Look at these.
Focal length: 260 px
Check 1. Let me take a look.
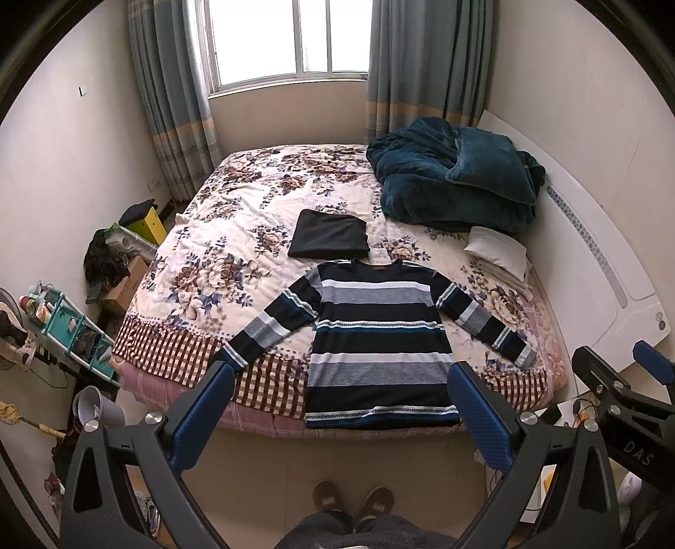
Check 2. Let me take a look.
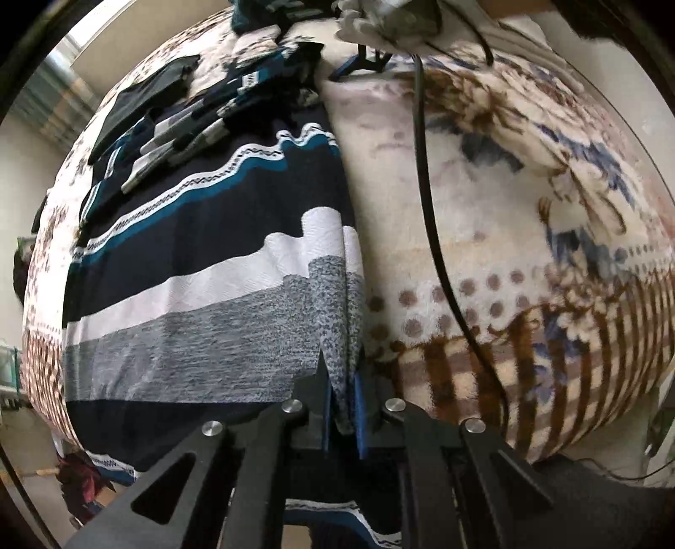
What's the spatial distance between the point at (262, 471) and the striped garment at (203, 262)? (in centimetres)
About 14.6 centimetres, straight-line.
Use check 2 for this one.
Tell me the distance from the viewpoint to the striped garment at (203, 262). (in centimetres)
Roughly 15.7 centimetres.
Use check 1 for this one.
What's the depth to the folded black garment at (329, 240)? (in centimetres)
The depth is 100.7 centimetres.
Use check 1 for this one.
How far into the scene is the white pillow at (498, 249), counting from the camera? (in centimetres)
Estimated at 95.6 centimetres.
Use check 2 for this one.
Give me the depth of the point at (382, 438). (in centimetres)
Its depth is about 6.5 centimetres.
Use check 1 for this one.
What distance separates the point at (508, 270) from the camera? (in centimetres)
Looks like 91.5 centimetres.
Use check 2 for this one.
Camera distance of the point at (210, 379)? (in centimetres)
Close to 13.3 centimetres.
